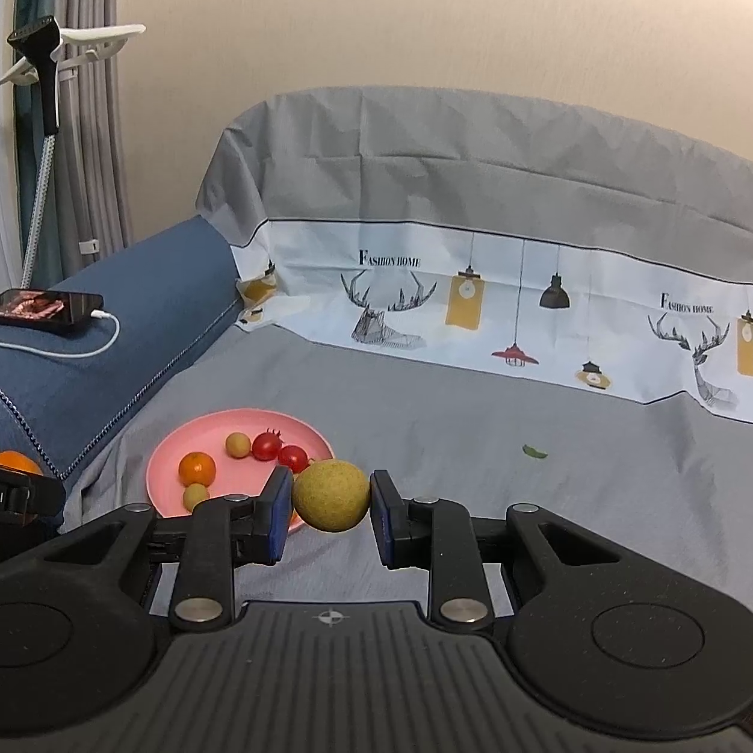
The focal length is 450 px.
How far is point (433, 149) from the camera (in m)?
0.739
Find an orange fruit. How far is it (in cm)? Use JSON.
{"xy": [197, 469], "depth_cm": 44.5}
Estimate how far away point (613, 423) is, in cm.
55.4
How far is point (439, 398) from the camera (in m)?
0.616
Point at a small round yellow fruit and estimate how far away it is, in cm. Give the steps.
Position in the image: (331, 493)
Edge pixels: (330, 459), (330, 531)
Apparent size = 531 - 459 = 72 px
Physical size ≈ 2.3 cm
Distance from the camera = focal length · physical size / apparent size = 450 · 2.3 / 72 = 14.4 cm
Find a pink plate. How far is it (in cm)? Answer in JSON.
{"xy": [204, 433], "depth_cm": 51.8}
